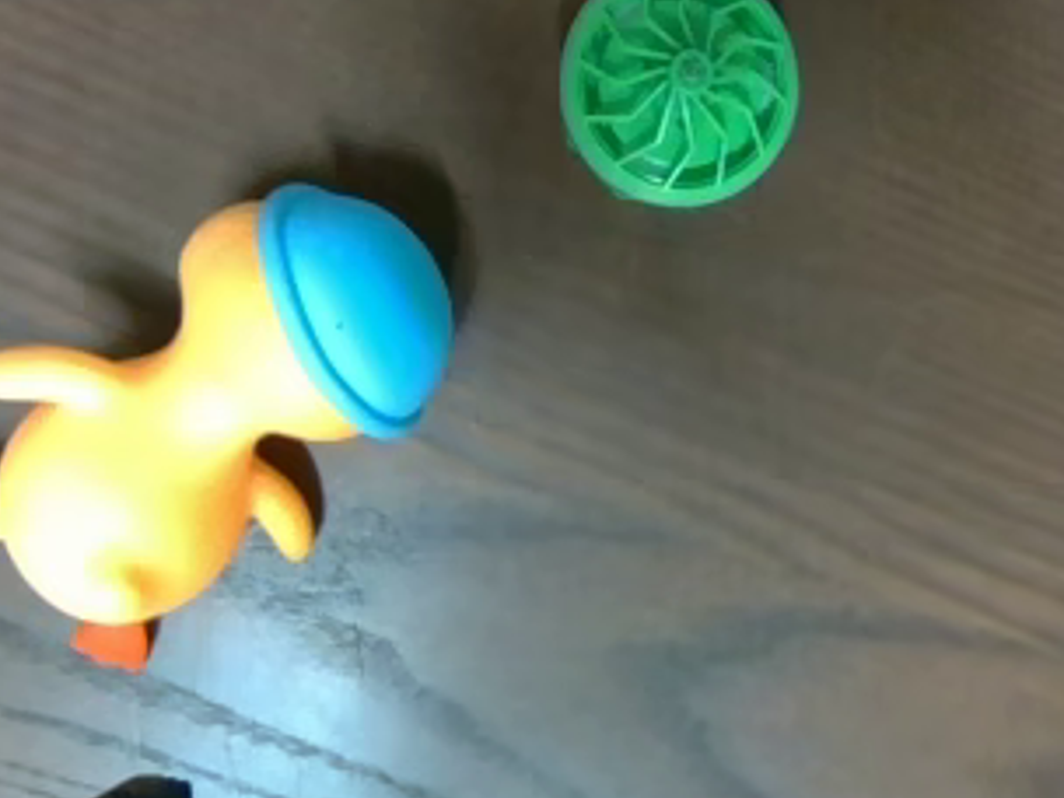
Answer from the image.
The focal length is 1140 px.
the blue cap seen at (351, 274) length: 4.9 cm
